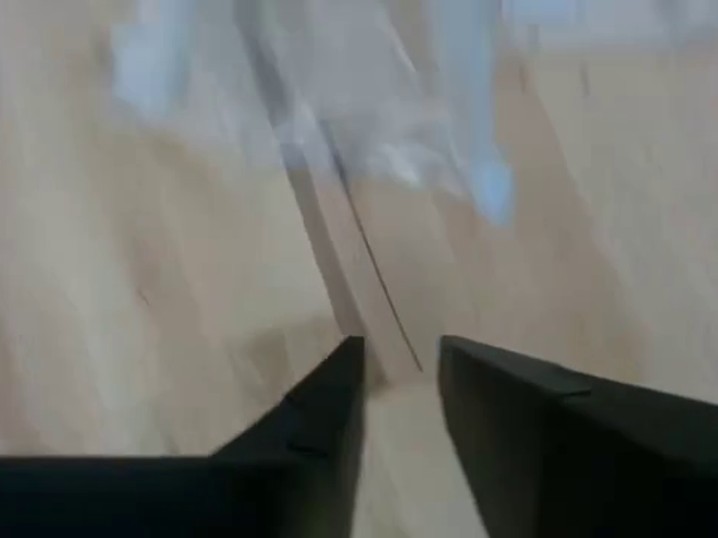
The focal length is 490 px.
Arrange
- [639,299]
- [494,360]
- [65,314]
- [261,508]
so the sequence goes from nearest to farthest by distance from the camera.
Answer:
[261,508] → [494,360] → [639,299] → [65,314]

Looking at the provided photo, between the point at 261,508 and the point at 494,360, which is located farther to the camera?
the point at 494,360

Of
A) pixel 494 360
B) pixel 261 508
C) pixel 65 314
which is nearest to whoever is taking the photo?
pixel 261 508

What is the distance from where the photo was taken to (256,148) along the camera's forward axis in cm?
16.9

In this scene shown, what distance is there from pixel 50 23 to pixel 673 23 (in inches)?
8.63

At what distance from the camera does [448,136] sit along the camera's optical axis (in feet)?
0.533

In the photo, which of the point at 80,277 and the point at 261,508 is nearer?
the point at 261,508

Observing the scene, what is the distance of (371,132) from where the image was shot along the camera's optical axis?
0.542ft

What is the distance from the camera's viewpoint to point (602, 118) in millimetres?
158

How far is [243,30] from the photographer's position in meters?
0.172

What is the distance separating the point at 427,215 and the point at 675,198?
7.8 cm

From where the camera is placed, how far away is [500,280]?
6.23 inches

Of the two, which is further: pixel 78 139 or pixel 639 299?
pixel 78 139

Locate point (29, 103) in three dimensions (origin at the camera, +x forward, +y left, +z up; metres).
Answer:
(0.179, 0.124, 0.062)

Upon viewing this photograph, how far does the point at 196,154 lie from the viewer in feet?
0.562

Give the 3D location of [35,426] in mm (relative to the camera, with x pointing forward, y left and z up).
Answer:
(172, 117, -57)

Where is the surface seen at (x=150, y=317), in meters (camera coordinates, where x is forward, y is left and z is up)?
(0.170, 0.074, -0.017)

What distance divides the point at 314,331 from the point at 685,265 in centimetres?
12.0

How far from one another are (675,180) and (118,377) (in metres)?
0.198

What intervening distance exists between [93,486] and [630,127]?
17.3cm

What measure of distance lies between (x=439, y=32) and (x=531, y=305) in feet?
0.317

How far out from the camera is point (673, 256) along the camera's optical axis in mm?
153

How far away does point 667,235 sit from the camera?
15.4 cm
